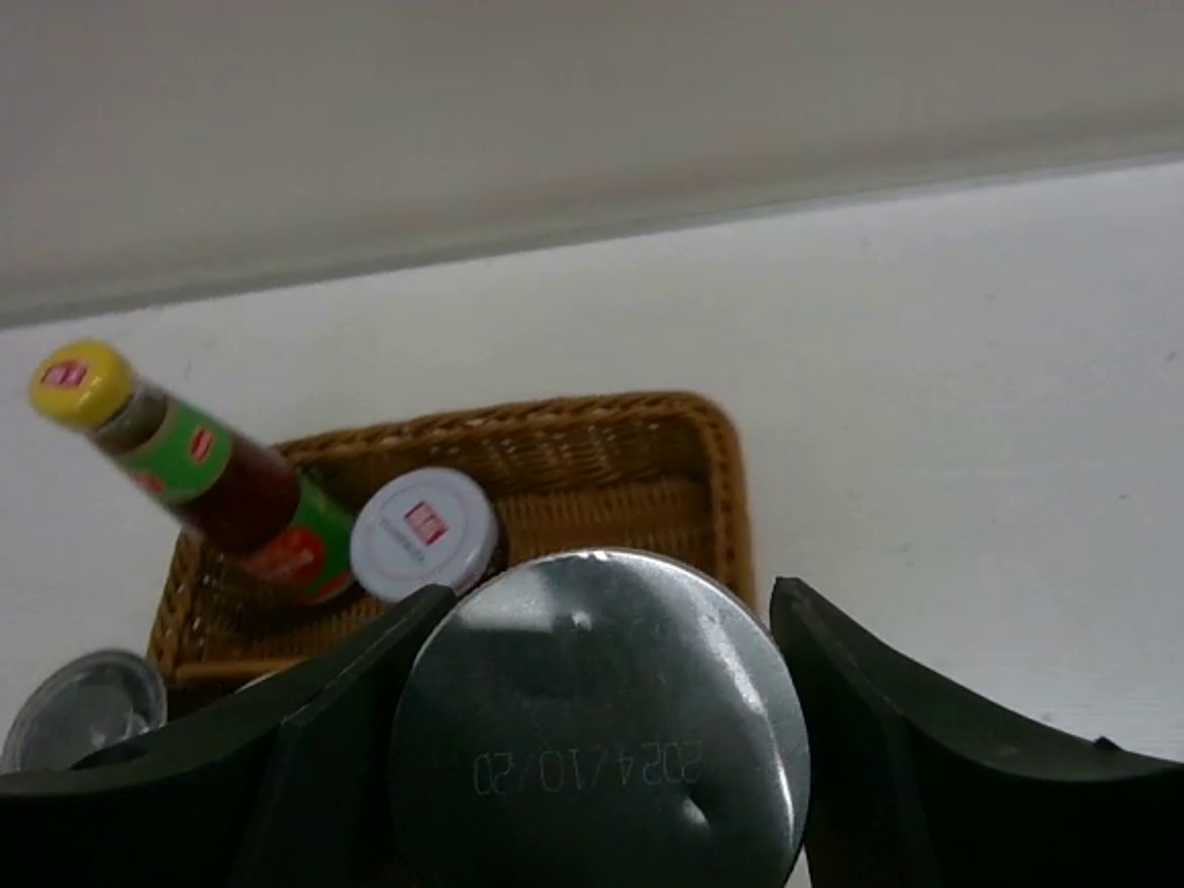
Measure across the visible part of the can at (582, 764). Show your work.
Physical size ≈ 5.1 cm
Edges: (388, 764), (809, 764)
Size in the image = 809 - 388 = 421 px
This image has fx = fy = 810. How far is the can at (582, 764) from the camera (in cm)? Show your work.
Distance = focal length × physical size / size in the image = 810 × 5.1 / 421 = 9.8 cm
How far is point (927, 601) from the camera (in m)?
0.381
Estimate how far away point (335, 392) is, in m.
0.528
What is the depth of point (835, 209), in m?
0.514
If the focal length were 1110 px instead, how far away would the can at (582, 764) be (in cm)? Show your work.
Distance = focal length × physical size / size in the image = 1110 × 5.1 / 421 = 13.4 cm
